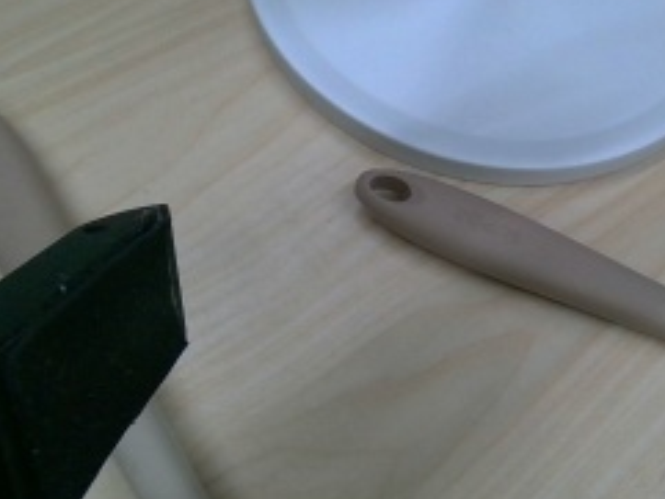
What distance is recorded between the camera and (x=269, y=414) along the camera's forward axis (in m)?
0.186

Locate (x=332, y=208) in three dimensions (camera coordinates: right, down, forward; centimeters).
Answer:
(0.1, -1.4, 21.0)

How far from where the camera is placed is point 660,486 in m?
0.171

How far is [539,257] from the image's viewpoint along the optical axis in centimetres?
18.5

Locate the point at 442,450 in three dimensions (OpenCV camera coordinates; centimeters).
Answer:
(3.4, 6.0, 17.9)

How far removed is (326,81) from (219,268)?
0.076 meters

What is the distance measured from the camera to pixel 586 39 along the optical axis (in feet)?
0.726

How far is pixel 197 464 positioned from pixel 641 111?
0.631 feet

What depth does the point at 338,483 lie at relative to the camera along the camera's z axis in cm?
17.8

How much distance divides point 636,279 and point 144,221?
155mm

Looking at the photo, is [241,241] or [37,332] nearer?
[37,332]

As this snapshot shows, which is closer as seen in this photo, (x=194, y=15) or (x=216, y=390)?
(x=216, y=390)

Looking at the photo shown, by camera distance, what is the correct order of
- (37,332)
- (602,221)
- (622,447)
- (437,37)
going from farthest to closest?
(437,37) → (602,221) → (622,447) → (37,332)

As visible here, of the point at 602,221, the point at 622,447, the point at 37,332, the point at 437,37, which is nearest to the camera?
the point at 37,332

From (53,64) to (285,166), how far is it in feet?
0.313

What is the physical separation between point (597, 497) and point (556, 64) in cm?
15.3

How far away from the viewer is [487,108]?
212mm

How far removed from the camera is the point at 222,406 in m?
0.187

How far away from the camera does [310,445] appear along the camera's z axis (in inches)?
7.17

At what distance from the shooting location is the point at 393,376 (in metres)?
0.188

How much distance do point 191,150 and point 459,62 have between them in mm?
103

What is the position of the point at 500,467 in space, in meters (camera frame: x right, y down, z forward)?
(0.051, 0.065, 0.176)

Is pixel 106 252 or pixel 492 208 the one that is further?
pixel 492 208
